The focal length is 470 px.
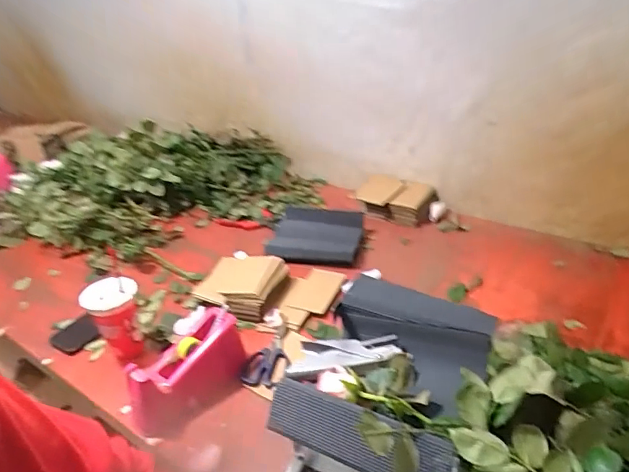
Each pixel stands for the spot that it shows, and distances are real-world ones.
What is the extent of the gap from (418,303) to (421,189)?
68.9 centimetres

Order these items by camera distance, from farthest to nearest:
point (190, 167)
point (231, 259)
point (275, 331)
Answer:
point (190, 167) → point (231, 259) → point (275, 331)

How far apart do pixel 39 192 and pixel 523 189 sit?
1322mm

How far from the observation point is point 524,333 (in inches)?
32.16

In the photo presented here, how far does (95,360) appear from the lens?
866mm

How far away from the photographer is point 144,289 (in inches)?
41.24

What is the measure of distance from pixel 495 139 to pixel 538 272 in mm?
370

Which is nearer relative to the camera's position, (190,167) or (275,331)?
(275,331)

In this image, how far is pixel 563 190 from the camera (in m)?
1.135

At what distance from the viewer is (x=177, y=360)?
753 millimetres

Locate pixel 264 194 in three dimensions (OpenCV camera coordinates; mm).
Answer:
(-156, -129, 1452)

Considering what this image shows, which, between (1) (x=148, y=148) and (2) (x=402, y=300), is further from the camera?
(1) (x=148, y=148)

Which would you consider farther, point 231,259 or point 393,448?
point 231,259

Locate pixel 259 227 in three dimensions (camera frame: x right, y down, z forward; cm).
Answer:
(-15.0, -2.3, 127.2)

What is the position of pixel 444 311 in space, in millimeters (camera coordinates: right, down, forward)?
(176, 103, 638)

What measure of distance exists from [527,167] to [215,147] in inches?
36.41

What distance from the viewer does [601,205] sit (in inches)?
42.07

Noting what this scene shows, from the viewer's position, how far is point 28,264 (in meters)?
1.163

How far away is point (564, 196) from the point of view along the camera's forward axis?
1.142 meters

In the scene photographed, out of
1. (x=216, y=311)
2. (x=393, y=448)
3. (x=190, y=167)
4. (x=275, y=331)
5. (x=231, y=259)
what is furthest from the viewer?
(x=190, y=167)

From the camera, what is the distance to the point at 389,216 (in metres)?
1.248

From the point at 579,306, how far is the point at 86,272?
1056 millimetres

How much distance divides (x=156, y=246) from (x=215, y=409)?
550 mm
